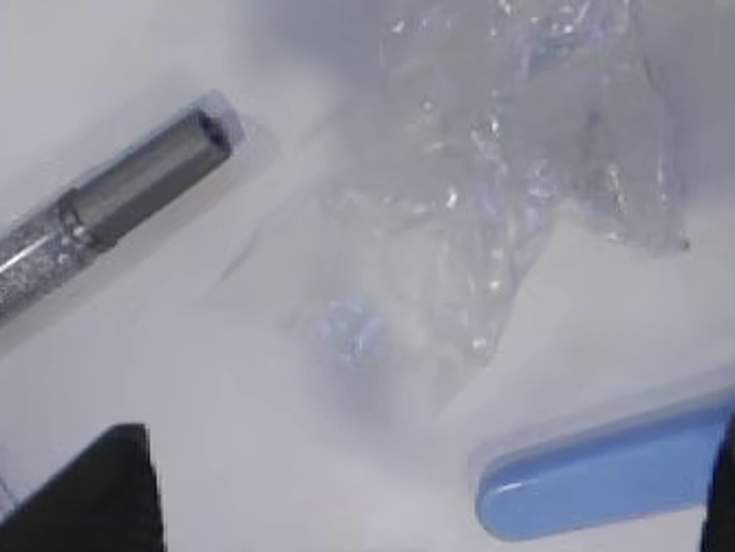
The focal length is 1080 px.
Q: From where this photo was taken, how far away is the spot at <462, 221>? Use m. A rough figure will do. Format: JSON
A: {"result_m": 0.21}
Q: Say the depth of the spot at <36, 217>. Use m. A rough figure will do. Format: JSON
A: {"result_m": 0.22}
Q: For this image, is the spot at <499, 58> less than 0.43m away from the camera? Format: JSON
A: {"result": true}
